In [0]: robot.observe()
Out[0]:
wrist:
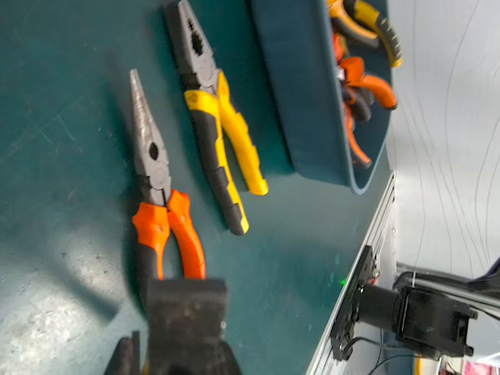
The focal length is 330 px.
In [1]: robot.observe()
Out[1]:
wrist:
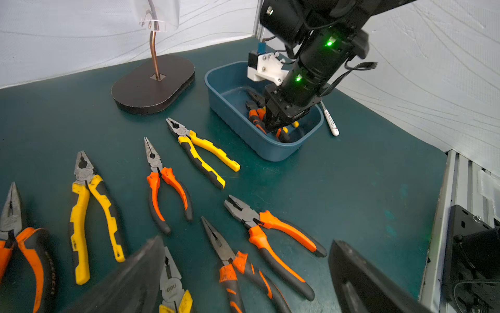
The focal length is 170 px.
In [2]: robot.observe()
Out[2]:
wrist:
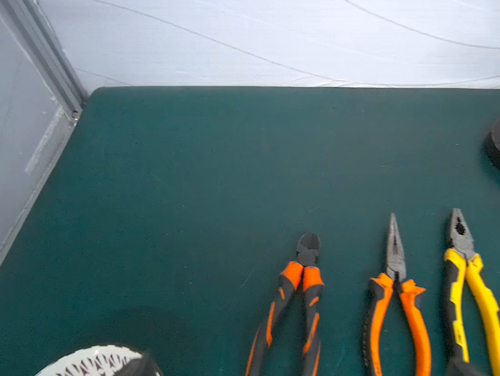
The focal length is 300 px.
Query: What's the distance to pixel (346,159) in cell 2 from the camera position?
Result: 39 centimeters
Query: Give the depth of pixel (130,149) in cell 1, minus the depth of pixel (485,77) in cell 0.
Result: -34 centimeters
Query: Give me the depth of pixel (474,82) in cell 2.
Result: 46 centimeters
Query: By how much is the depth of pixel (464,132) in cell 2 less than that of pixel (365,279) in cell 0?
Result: 26 centimeters
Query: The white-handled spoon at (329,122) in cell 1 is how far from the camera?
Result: 44 centimeters
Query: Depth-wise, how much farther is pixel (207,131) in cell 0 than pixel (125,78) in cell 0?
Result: 5 centimeters
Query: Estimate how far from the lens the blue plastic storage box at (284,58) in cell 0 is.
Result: 28 centimeters
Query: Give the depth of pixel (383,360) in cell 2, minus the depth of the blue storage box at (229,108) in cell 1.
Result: -8 centimeters
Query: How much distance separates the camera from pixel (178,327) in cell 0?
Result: 7 centimeters
